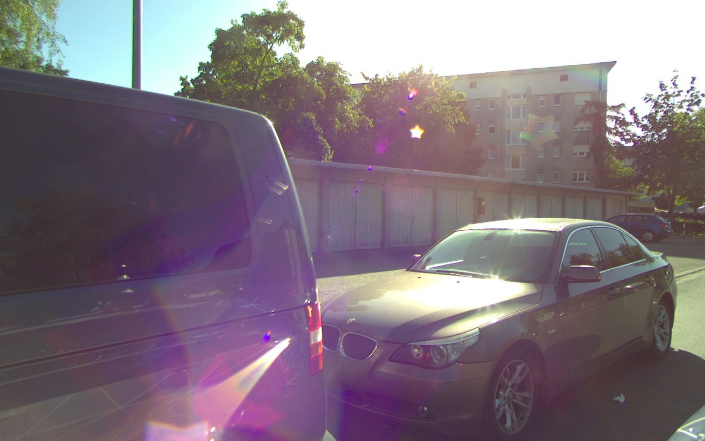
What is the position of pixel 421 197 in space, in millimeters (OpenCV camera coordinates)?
(2686, -861, 17214)

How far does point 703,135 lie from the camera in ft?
106

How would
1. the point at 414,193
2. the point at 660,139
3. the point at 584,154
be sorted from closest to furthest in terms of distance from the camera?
the point at 414,193
the point at 660,139
the point at 584,154

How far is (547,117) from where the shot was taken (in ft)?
157

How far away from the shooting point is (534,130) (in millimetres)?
48178

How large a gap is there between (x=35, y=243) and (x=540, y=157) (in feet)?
170

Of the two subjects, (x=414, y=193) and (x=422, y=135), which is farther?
(x=422, y=135)

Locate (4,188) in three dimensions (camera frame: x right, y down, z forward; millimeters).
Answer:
(-994, -88, 1225)

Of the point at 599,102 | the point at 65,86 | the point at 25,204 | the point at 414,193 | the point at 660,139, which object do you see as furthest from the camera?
the point at 599,102

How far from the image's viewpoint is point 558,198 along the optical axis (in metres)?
24.6

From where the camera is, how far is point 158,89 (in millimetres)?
1648

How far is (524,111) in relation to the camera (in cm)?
4856

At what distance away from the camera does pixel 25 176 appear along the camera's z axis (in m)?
1.25

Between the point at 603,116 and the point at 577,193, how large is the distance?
19650 millimetres

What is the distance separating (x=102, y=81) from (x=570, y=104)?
52.7 m

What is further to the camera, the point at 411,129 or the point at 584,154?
the point at 584,154

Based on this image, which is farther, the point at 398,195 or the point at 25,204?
the point at 398,195

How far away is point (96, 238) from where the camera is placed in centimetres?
135

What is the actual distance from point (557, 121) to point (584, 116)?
8.59 feet

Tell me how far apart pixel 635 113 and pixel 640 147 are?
4878 millimetres

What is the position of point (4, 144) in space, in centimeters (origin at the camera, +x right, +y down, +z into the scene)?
(-105, -22, 129)

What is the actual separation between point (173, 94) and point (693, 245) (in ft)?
77.5

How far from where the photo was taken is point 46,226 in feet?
4.21
